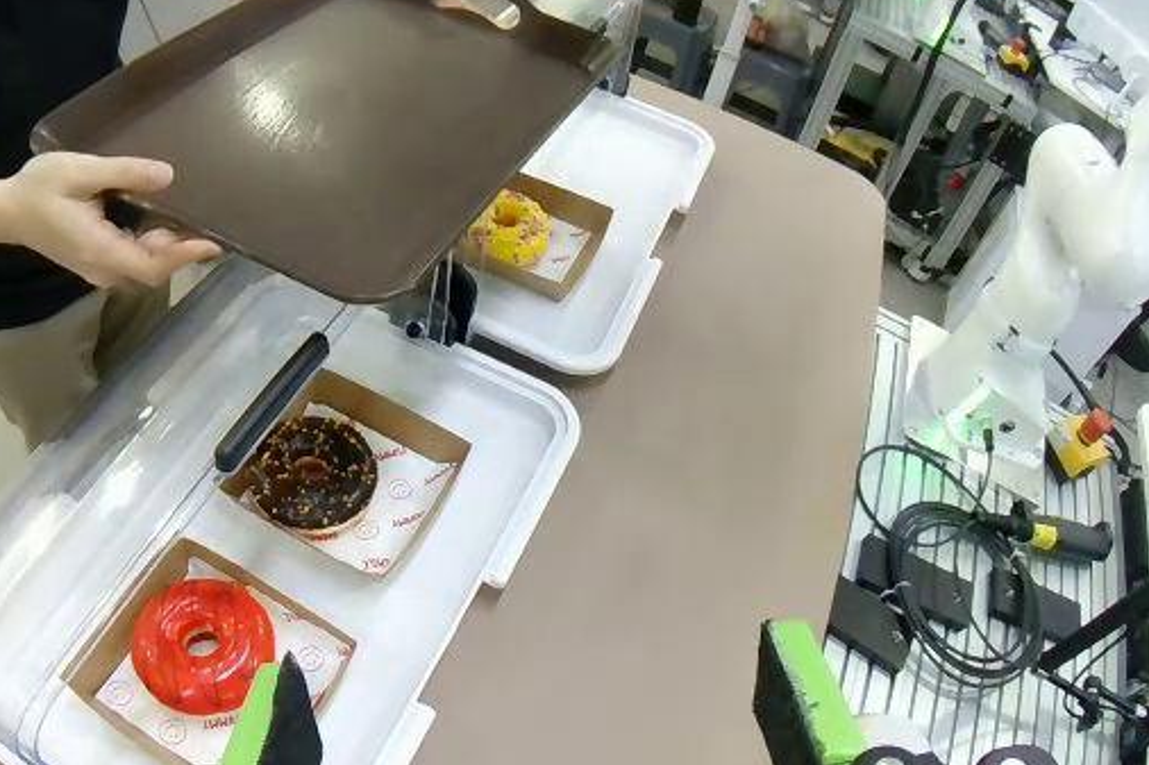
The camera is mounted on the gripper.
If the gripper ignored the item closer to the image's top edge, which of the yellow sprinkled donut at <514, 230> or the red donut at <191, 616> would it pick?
the red donut

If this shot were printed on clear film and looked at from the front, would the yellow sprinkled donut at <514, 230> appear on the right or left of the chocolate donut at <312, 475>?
right

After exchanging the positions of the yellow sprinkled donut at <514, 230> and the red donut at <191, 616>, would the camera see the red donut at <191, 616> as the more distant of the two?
yes

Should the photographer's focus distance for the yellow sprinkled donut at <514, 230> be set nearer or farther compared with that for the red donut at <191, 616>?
farther

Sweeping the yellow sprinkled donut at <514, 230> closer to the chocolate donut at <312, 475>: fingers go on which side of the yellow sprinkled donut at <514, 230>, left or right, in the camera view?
right

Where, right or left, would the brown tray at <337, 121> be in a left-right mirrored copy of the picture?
right

